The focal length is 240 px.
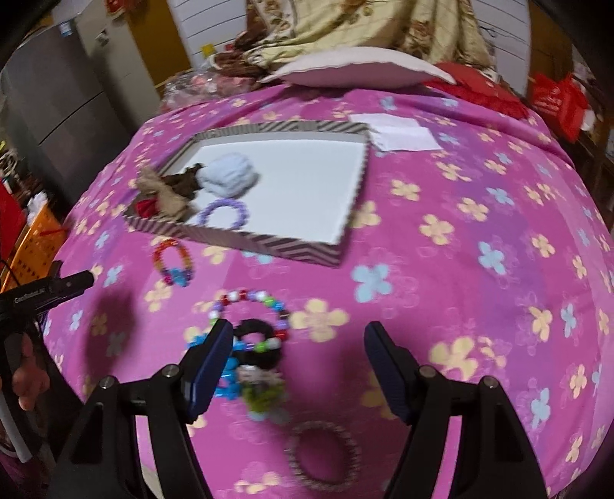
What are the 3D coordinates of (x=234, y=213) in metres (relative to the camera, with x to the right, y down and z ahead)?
(-0.076, -0.061, 0.277)

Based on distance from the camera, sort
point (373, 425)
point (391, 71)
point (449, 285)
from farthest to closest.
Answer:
1. point (391, 71)
2. point (449, 285)
3. point (373, 425)

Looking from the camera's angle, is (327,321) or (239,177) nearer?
(327,321)

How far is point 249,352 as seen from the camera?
0.165 meters

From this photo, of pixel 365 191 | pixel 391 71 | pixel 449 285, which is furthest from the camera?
pixel 391 71

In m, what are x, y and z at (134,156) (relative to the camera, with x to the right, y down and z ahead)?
(-0.490, -0.323, 0.535)

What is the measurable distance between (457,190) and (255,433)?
338 mm

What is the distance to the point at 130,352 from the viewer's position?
7.93 inches

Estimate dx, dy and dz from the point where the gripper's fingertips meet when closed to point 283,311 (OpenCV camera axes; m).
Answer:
(-0.012, 0.004, 0.064)

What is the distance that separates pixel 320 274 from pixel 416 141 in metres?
0.277

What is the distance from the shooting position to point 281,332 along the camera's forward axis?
18.0cm

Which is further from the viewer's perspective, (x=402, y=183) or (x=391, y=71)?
(x=391, y=71)

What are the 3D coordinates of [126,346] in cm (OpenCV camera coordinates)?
(-19.5, 9.7, 20.6)

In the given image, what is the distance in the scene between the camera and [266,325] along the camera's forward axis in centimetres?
18.6

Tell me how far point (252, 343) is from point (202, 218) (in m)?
0.176

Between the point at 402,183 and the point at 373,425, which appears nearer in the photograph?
the point at 373,425

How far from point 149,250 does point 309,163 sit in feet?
0.830

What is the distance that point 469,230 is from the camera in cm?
20.4

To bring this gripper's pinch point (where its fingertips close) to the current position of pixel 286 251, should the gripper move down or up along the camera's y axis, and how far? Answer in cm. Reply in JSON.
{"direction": "up", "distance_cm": 4.7}

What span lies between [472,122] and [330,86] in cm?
34.3

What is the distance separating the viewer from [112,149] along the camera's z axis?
0.995 meters

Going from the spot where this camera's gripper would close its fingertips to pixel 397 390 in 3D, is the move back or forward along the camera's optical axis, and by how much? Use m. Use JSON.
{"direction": "back", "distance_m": 0.058}

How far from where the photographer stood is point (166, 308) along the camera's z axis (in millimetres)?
225

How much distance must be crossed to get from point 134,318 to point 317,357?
0.215m

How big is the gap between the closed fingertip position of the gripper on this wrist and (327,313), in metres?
0.067

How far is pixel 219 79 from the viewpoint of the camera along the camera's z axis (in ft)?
2.282

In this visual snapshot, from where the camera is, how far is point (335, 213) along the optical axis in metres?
0.245
